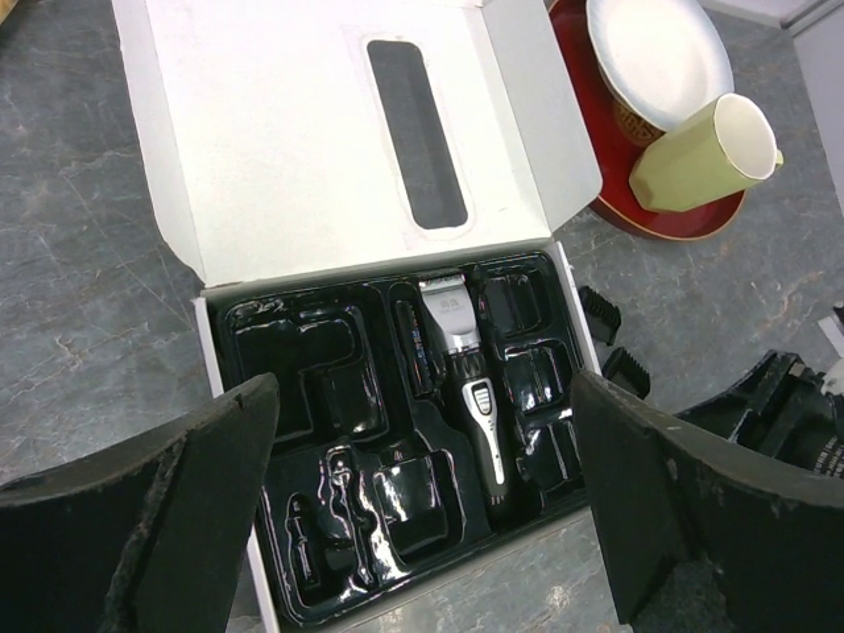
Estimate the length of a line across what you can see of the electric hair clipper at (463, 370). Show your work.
True size ≈ 17.6 cm
Opposite edges: (443, 278), (496, 519)
Size in the image = sqrt((496 - 443)^2 + (519 - 278)^2) = 247 px
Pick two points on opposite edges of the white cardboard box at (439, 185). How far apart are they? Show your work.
True size ≈ 29.1 cm
Opposite edges: (149, 185), (600, 185)
Size in the image = 600 - 149 = 451 px
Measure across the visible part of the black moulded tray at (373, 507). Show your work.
True size ≈ 19.3 cm
Opposite edges: (381, 277), (447, 567)
Size in the image = sqrt((447 - 381)^2 + (567 - 277)^2) = 297 px
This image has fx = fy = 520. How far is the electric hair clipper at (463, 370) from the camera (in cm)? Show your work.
Distance = focal length * true size / size in the image = 520 * 17.6 / 247 = 37.1 cm
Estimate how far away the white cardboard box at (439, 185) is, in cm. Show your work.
Distance = focal length * true size / size in the image = 520 * 29.1 / 451 = 33.6 cm
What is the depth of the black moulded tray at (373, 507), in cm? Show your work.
Distance = focal length * true size / size in the image = 520 * 19.3 / 297 = 33.8 cm
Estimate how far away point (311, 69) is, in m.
0.355
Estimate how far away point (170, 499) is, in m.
0.086
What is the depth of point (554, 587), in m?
0.416
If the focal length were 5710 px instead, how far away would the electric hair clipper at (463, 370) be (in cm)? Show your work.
Distance = focal length * true size / size in the image = 5710 * 17.6 / 247 = 406.9 cm
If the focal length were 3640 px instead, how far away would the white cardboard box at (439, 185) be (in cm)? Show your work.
Distance = focal length * true size / size in the image = 3640 * 29.1 / 451 = 234.9 cm
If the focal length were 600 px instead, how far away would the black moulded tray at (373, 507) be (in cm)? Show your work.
Distance = focal length * true size / size in the image = 600 * 19.3 / 297 = 39.0 cm
